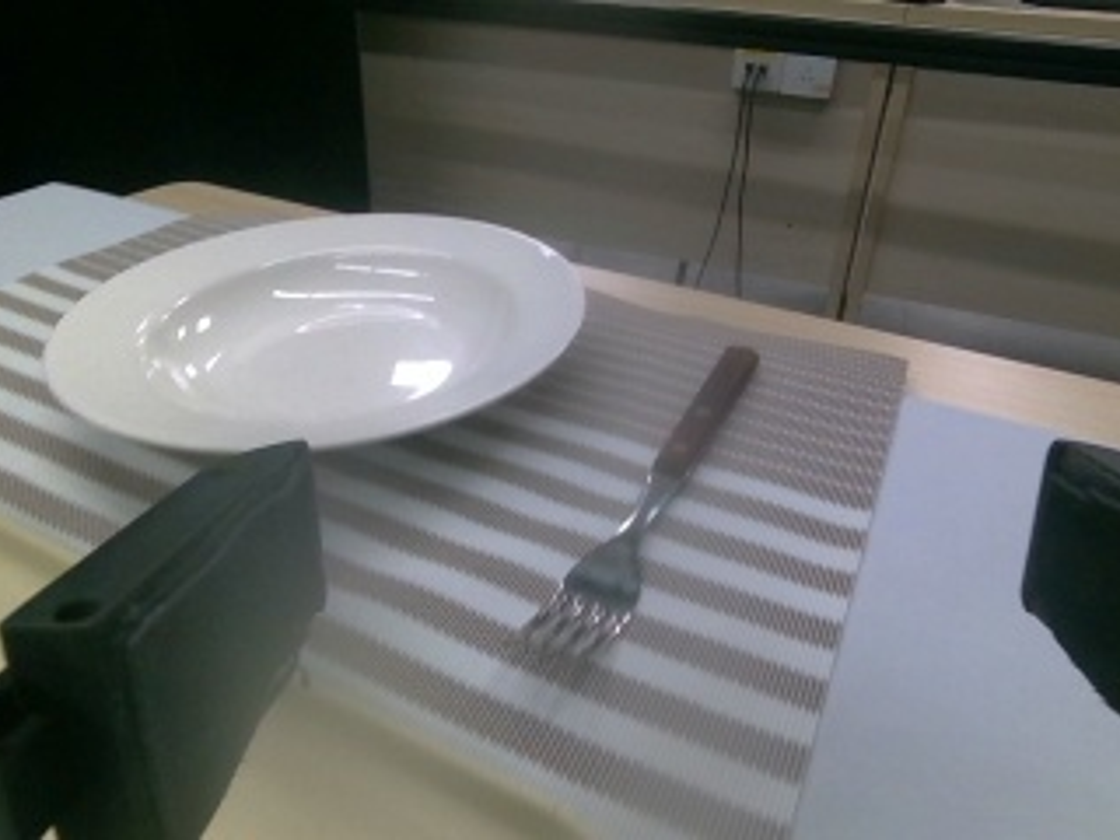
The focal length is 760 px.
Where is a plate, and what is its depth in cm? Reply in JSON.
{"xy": [330, 330], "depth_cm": 35.7}
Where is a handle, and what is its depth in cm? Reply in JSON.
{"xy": [726, 383], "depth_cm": 32.5}
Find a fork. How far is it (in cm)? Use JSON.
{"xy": [582, 617], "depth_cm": 22.5}
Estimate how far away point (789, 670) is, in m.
0.212
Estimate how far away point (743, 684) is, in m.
0.208
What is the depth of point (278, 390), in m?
0.313
